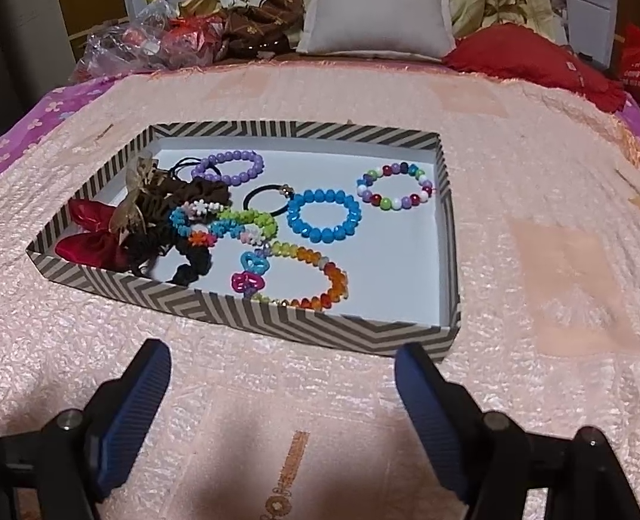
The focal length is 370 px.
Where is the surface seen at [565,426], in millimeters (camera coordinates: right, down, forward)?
(151, 99, 166)

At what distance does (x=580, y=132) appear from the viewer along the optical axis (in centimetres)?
42.9

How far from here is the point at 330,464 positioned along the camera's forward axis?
167 mm

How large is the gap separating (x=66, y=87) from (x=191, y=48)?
0.351 m

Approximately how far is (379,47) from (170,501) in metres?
0.953

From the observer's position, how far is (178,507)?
14.6cm

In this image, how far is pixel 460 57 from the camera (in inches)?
26.59

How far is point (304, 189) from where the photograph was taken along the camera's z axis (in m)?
0.328

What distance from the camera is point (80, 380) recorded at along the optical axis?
0.196 m

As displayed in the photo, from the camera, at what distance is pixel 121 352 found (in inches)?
8.40

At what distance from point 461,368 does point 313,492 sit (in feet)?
0.361

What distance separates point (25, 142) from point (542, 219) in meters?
0.837

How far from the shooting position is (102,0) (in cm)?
93.7

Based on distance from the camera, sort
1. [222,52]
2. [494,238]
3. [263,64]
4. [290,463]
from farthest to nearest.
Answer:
[222,52] > [263,64] > [494,238] > [290,463]

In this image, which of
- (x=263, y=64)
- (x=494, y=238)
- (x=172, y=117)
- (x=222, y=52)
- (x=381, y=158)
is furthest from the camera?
(x=222, y=52)

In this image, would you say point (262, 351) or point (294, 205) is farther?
point (294, 205)

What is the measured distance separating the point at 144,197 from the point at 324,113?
277mm

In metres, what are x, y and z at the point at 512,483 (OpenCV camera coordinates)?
(0.040, 0.045, 0.056)

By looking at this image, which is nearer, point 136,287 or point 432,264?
point 136,287

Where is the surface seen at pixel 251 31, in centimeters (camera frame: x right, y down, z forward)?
(-16.3, -58.7, 79.5)

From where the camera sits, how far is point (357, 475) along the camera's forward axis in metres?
0.162

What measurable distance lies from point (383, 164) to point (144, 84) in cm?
58.5

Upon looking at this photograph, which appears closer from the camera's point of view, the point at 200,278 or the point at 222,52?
the point at 200,278
